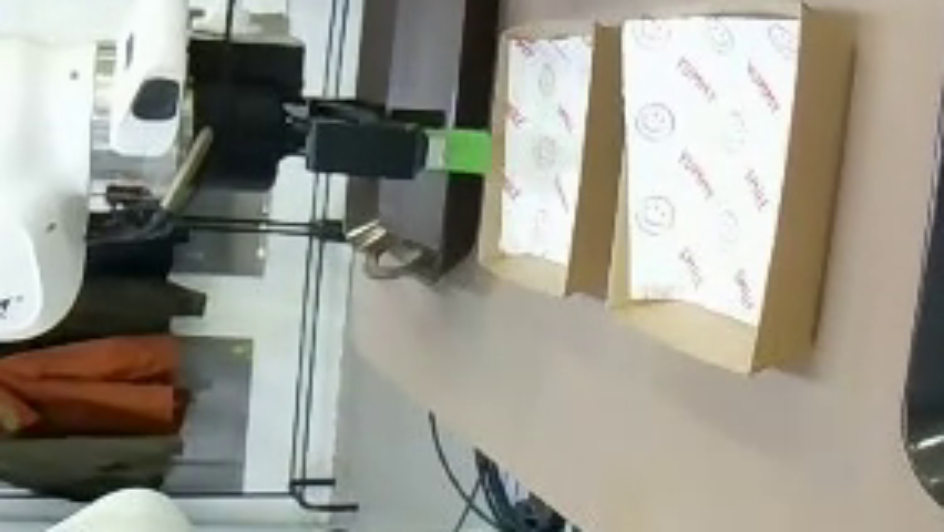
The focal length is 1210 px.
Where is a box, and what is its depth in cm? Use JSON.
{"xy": [776, 340], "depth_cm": 46.6}
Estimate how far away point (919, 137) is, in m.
0.411
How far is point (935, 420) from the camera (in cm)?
36.3
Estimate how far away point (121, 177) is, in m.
0.621
